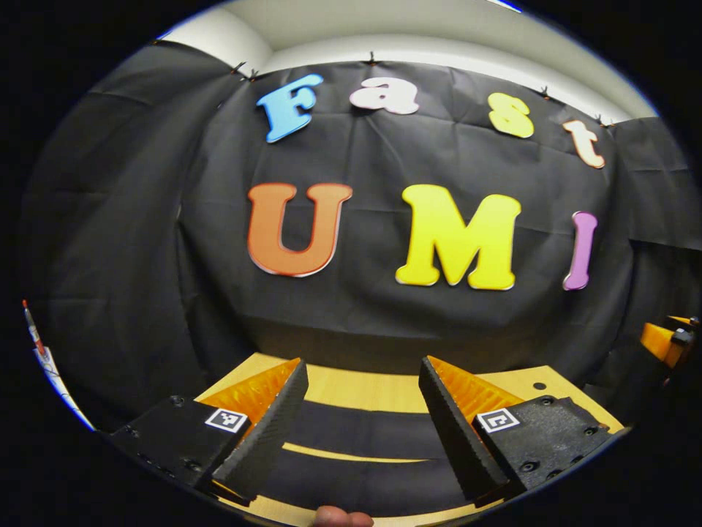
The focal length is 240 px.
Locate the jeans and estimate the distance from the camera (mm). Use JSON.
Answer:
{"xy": [357, 440], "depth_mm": 322}

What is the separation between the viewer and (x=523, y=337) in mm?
544

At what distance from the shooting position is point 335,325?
0.59m

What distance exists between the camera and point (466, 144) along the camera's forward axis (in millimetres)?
541

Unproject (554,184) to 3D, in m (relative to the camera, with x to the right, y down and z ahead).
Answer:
(0.651, -0.299, 0.502)

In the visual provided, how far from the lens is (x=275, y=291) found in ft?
2.00

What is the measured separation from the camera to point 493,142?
1.736ft

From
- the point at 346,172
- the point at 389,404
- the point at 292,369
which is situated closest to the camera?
the point at 292,369

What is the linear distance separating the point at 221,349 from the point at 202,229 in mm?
448

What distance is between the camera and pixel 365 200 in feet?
1.90

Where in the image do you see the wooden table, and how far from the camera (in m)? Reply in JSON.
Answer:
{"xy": [371, 391], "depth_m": 0.517}

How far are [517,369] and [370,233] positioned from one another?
70.7cm

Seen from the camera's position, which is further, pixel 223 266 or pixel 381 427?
pixel 223 266

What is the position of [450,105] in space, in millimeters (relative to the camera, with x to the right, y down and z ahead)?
(305, -586, 544)

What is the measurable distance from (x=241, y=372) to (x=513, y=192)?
0.96 metres

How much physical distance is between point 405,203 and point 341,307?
1.127 ft

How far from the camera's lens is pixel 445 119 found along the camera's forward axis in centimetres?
54.9

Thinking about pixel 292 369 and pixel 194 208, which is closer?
pixel 292 369

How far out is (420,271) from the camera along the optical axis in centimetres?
55.9
